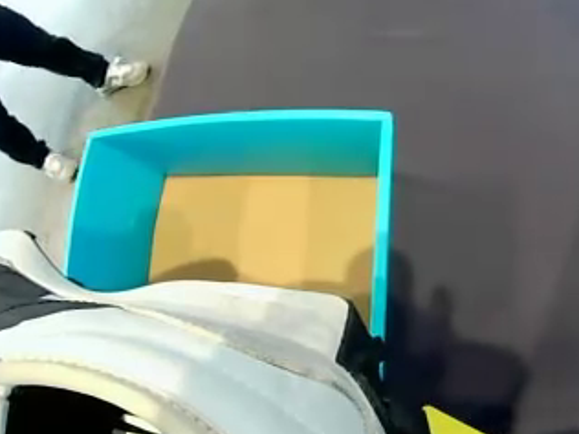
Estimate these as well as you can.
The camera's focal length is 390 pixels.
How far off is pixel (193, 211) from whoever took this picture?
roughly 18.1 inches
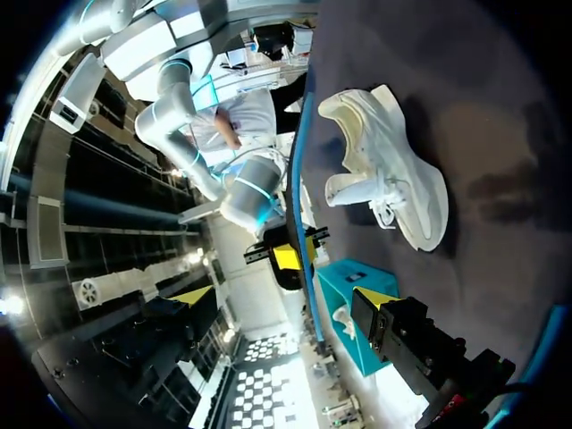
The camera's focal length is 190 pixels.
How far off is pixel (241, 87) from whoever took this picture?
roughly 107.0 inches
